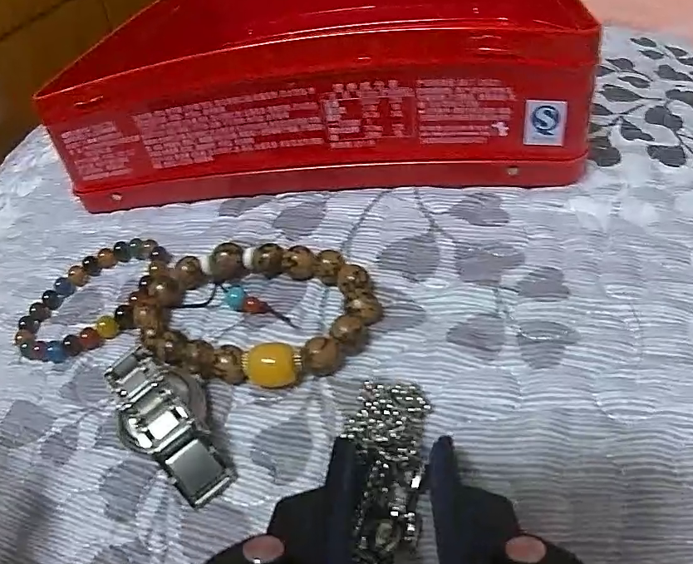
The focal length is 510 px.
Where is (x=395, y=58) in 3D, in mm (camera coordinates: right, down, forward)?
(16, -79, 167)

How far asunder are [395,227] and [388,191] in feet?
0.076

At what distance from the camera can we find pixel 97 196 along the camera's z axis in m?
0.229

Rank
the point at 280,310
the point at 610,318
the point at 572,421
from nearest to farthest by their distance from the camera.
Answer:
the point at 572,421 < the point at 610,318 < the point at 280,310

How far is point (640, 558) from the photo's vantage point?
0.095 m

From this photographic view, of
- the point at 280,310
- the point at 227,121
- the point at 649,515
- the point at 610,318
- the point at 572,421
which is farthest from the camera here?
the point at 227,121

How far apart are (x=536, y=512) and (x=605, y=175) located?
15.0 centimetres

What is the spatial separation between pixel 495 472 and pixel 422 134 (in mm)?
125

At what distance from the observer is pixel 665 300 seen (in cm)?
14.7

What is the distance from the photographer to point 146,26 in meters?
0.285

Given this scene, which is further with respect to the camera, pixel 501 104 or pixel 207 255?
pixel 207 255

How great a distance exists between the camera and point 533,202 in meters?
0.190

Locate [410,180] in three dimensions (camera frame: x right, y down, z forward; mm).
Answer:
(26, -42, 204)

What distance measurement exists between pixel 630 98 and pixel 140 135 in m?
0.252

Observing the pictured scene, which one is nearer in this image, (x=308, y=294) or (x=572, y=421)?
(x=572, y=421)

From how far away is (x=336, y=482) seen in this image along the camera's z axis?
96 mm

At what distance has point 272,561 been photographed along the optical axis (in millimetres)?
71

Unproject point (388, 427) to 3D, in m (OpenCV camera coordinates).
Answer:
(0.011, 0.039, 0.133)

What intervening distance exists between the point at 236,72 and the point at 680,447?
0.630ft

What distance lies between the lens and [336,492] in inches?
3.64

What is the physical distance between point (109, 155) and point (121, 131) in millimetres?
16

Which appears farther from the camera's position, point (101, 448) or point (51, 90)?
point (51, 90)

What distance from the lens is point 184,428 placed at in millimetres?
127
